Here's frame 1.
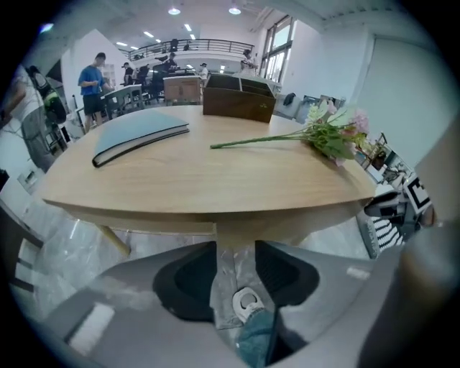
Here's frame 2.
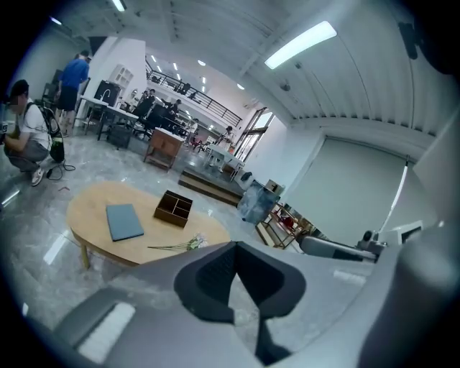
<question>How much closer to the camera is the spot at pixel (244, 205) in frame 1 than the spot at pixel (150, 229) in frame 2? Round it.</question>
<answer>38 cm.</answer>
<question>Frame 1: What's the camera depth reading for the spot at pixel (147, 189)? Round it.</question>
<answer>About 7 cm.</answer>
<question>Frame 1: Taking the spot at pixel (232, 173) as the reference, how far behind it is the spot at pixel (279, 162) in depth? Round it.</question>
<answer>About 3 cm.</answer>
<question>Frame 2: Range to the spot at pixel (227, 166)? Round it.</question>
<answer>About 417 cm.</answer>
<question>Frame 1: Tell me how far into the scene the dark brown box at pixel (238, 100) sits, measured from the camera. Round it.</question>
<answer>About 23 cm.</answer>
